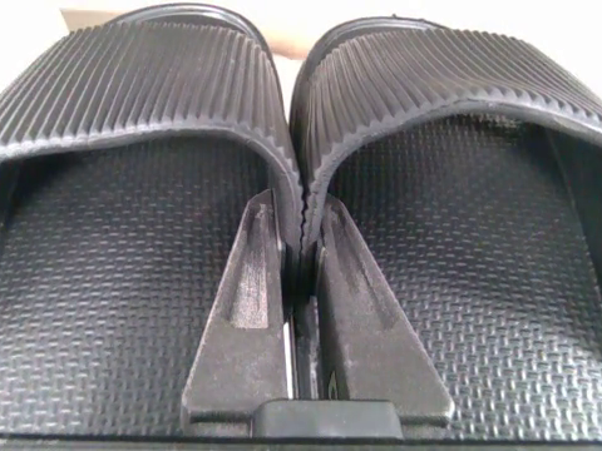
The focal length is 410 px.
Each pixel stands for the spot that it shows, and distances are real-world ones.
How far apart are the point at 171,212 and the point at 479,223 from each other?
118mm

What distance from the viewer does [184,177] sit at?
0.510ft

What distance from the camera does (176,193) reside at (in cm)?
15.4

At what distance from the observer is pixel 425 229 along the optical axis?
0.159 metres

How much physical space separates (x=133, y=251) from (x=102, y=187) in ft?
0.098

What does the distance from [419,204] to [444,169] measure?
0.067ft

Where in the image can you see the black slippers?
(117,149)

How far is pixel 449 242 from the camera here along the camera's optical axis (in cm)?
15.8

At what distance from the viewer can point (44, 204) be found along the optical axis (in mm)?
148

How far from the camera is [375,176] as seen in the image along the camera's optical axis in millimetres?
164

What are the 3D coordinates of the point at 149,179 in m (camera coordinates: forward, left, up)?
(0.156, 0.059, 0.018)

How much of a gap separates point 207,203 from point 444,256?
0.295 feet

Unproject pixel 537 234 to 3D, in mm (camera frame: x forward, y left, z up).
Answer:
(163, -89, -4)

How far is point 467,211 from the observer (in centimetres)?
16.5

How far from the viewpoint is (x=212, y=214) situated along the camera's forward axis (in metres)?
0.153
